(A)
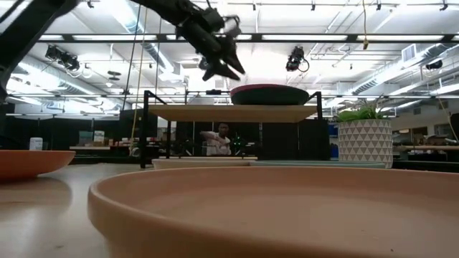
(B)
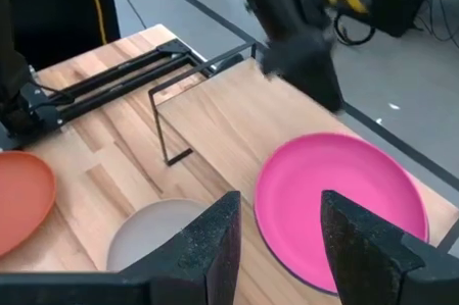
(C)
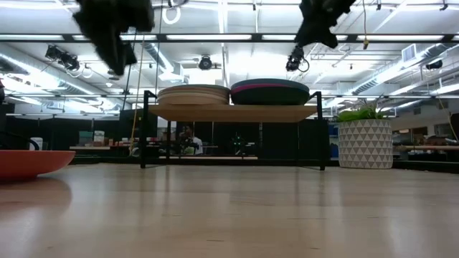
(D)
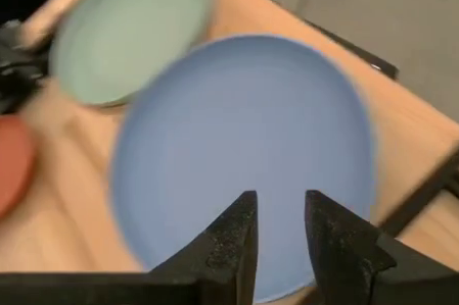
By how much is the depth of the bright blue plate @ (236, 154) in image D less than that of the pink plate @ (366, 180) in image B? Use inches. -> 5.5 inches
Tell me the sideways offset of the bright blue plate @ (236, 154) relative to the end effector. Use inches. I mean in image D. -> 1.0 inches to the left
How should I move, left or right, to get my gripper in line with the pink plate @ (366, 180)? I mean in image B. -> right
